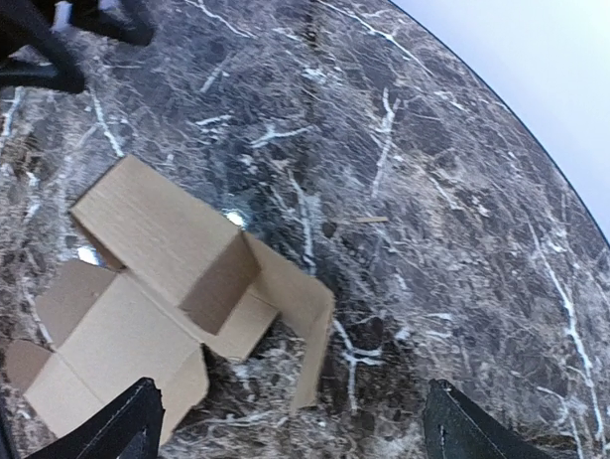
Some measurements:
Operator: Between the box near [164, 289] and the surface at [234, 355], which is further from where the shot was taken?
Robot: The surface at [234, 355]
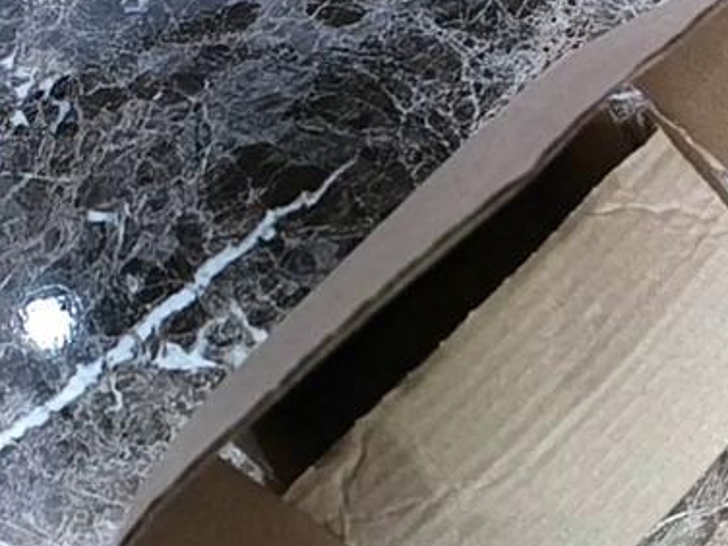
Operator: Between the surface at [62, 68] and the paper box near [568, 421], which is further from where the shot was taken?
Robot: The surface at [62, 68]
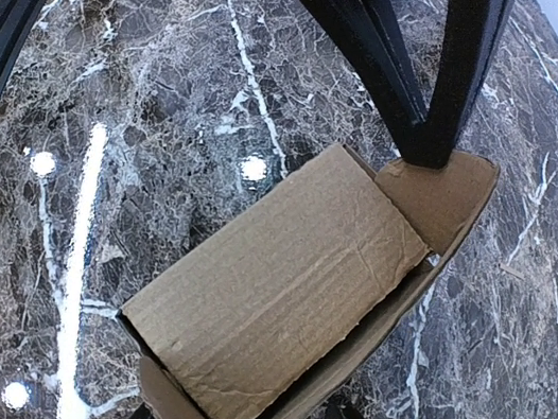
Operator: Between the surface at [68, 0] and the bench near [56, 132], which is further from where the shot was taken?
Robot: The surface at [68, 0]
